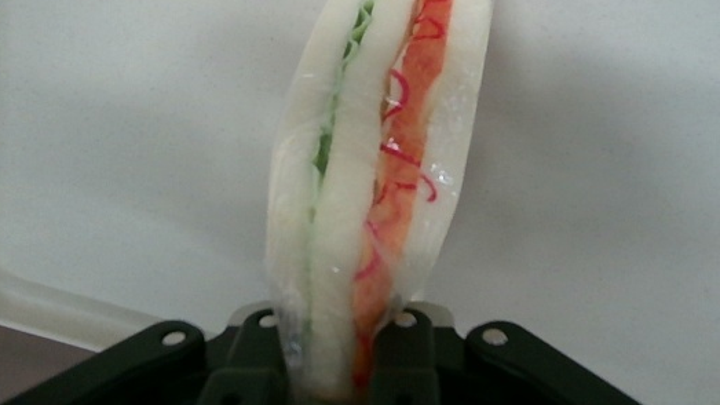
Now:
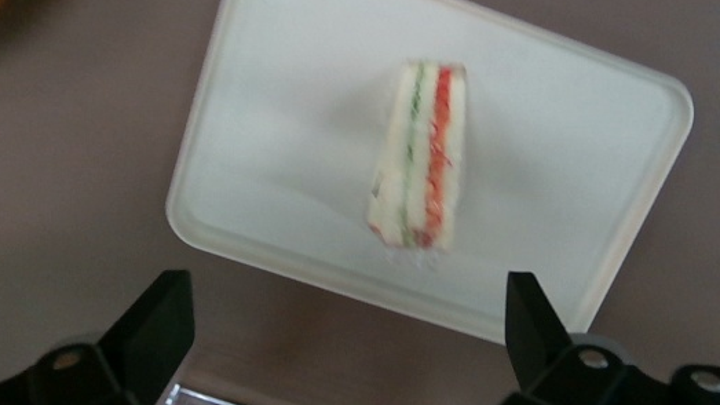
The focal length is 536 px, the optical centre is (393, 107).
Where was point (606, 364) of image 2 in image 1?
on the gripper
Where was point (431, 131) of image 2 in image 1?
[392, 98]
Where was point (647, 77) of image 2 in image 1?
out of view
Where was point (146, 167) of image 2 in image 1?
out of view
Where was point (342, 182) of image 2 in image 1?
[245, 202]
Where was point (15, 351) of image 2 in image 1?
out of view
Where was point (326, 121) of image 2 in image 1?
[201, 87]
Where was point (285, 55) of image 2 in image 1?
out of view
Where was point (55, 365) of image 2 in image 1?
on the gripper
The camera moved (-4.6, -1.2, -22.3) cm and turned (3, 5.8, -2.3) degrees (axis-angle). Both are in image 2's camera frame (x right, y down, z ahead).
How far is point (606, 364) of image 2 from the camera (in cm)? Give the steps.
Same point in image 1: it moves with the camera, so can't triangulate
Depth by eye ≈ 10.1 cm
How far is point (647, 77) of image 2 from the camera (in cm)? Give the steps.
Same point in image 1: out of view, so can't triangulate
Depth by eye ≈ 42.0 cm
